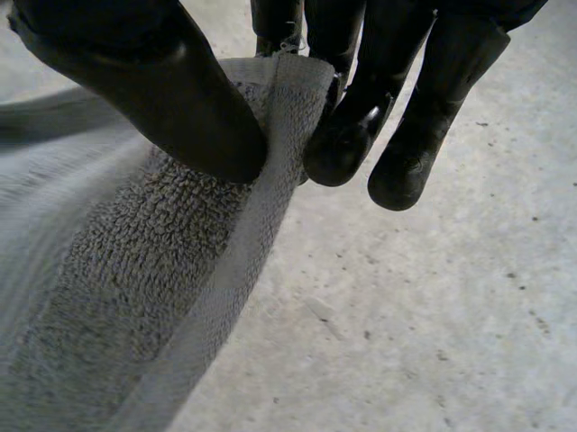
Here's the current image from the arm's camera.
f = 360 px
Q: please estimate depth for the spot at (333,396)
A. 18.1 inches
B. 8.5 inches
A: A.
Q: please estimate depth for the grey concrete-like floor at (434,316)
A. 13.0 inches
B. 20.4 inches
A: B.
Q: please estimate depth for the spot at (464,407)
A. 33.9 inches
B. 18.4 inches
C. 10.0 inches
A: B.
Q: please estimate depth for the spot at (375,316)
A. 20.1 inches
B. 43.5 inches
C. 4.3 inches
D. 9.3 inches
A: A.
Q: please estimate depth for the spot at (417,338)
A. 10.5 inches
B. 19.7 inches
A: B.
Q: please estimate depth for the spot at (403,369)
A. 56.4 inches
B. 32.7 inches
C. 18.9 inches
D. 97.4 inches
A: C.
